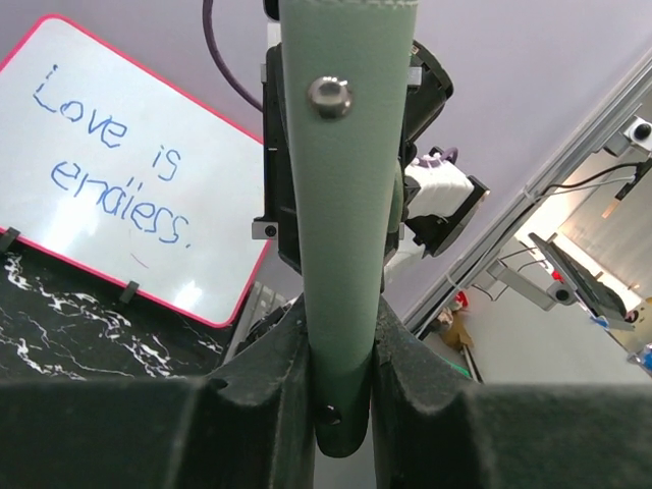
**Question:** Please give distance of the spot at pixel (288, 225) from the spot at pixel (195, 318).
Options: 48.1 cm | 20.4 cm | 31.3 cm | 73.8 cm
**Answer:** 48.1 cm

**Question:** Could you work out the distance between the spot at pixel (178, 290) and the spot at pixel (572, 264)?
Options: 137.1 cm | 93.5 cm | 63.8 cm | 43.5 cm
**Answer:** 63.8 cm

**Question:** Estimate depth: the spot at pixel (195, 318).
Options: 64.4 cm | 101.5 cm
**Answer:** 64.4 cm

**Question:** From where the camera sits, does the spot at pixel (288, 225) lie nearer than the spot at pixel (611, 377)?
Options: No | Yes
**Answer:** Yes

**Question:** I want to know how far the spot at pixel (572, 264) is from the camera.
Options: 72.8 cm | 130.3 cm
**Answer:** 72.8 cm

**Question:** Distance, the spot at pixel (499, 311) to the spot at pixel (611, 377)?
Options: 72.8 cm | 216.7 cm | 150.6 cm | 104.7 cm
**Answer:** 104.7 cm

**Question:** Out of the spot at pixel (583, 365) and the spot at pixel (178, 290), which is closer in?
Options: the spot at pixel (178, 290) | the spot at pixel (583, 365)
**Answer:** the spot at pixel (178, 290)

